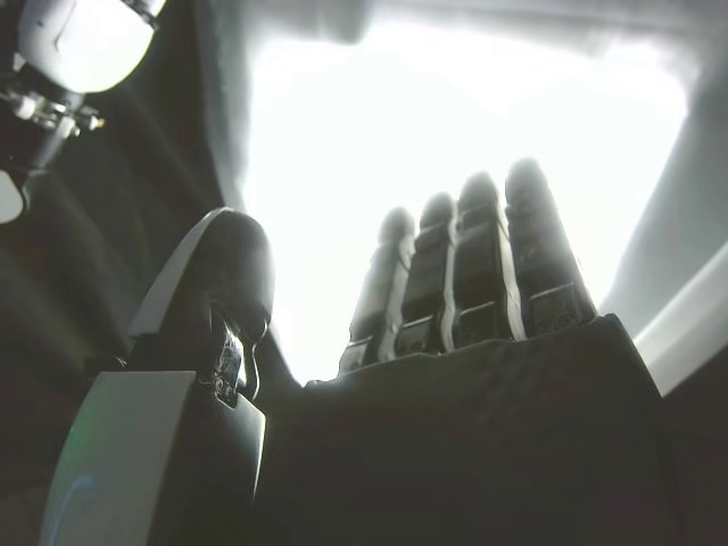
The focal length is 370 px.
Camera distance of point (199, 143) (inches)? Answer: 20.6 inches from the camera.
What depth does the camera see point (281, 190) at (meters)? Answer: 0.508 meters.
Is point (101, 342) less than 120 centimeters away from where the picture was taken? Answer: Yep.
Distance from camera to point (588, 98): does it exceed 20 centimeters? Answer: Yep.
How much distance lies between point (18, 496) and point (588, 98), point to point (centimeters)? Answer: Roughly 105.9 centimeters in a straight line.
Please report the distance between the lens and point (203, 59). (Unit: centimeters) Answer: 45.3 centimeters from the camera.
